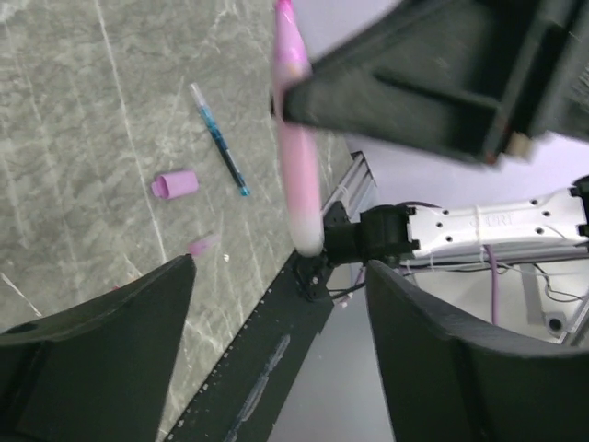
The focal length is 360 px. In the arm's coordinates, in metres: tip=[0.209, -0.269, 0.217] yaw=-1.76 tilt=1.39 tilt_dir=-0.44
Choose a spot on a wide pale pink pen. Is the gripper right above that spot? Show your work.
Wide pale pink pen: at (299, 161)
Going straight down, the gripper lands at: (59, 304)
Error right in the image: about -0.019 m, ignoring height (the point only appears right of the landing spot because of the viewpoint)
Error up in the image: about 0.033 m
Image right, in the arm's axes = (cos(yaw), sin(yaw)) = (cos(-1.76), sin(-1.76)) = (-0.188, -0.982)
Image up, in the arm's axes = (-sin(yaw), cos(yaw)) = (0.982, -0.188)
Move = error right * image right + error up * image up = -0.019 * (-0.188, -0.982) + 0.033 * (0.982, -0.188) = (0.036, 0.012) m
Target = tip + move = (0.209, -0.269) + (0.036, 0.012) = (0.245, -0.257) m
Length of the move = sqrt(0.036^2 + 0.012^2) = 0.038 m
Lined up (within 0.02 m)? 0.038 >= 0.02, so no
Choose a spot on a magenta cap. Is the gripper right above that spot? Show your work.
Magenta cap: at (172, 184)
Going straight down, the gripper lands at: (59, 304)
Error right in the image: about 0.063 m
Error up in the image: about 0.121 m
Image right, in the arm's axes = (cos(yaw), sin(yaw)) = (cos(-1.76), sin(-1.76)) = (-0.188, -0.982)
Image up, in the arm's axes = (-sin(yaw), cos(yaw)) = (0.982, -0.188)
Move = error right * image right + error up * image up = 0.063 * (-0.188, -0.982) + 0.121 * (0.982, -0.188) = (0.107, -0.085) m
Target = tip + move = (0.209, -0.269) + (0.107, -0.085) = (0.316, -0.354) m
Length of the move = sqrt(0.107^2 + (-0.085)^2) = 0.137 m
Lined up (within 0.02 m)? 0.137 >= 0.02, so no
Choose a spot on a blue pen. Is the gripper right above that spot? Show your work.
Blue pen: at (203, 108)
Going straight down, the gripper lands at: (59, 304)
Error right in the image: about 0.094 m
Error up in the image: about 0.236 m
Image right, in the arm's axes = (cos(yaw), sin(yaw)) = (cos(-1.76), sin(-1.76)) = (-0.188, -0.982)
Image up, in the arm's axes = (-sin(yaw), cos(yaw)) = (0.982, -0.188)
Move = error right * image right + error up * image up = 0.094 * (-0.188, -0.982) + 0.236 * (0.982, -0.188) = (0.214, -0.137) m
Target = tip + move = (0.209, -0.269) + (0.214, -0.137) = (0.423, -0.406) m
Length of the move = sqrt(0.214^2 + (-0.137)^2) = 0.254 m
Lined up (within 0.02 m)? 0.254 >= 0.02, so no
